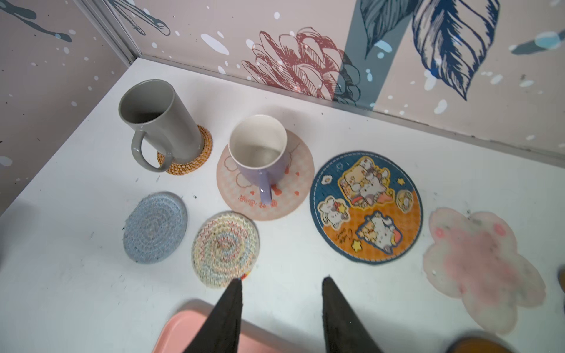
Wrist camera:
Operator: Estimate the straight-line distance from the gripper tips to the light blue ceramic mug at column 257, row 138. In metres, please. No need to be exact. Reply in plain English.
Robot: The straight-line distance between the gripper tips and the light blue ceramic mug at column 257, row 138 is 0.28 metres.
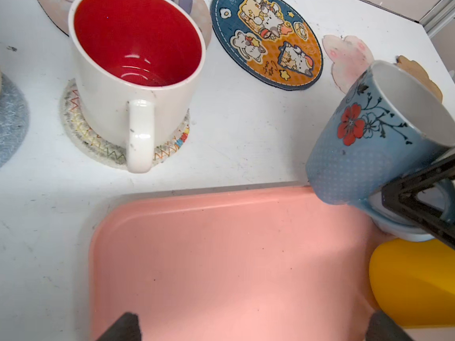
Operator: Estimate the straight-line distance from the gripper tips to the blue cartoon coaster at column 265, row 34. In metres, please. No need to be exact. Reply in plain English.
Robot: The straight-line distance between the gripper tips and the blue cartoon coaster at column 265, row 34 is 0.37 metres.
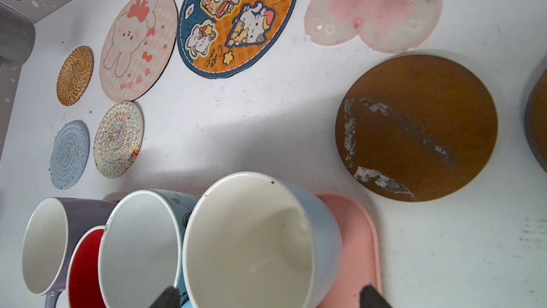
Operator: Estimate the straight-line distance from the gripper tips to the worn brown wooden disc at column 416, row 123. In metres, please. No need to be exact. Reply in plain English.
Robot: The straight-line distance between the gripper tips and the worn brown wooden disc at column 416, row 123 is 0.17 metres.
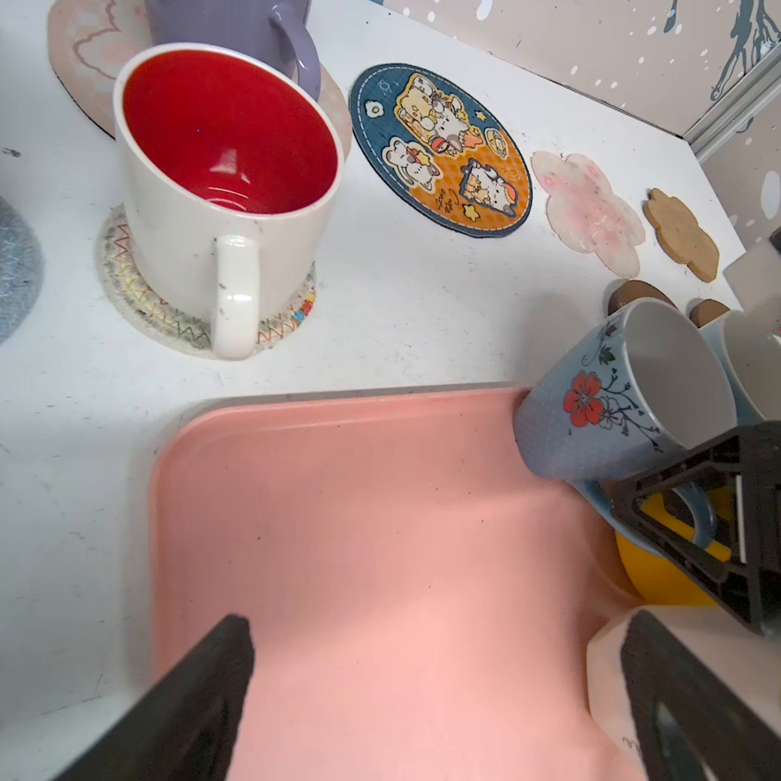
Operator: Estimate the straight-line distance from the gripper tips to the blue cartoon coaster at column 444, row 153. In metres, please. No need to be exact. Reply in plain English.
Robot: The straight-line distance between the gripper tips and the blue cartoon coaster at column 444, row 153 is 0.37 metres.
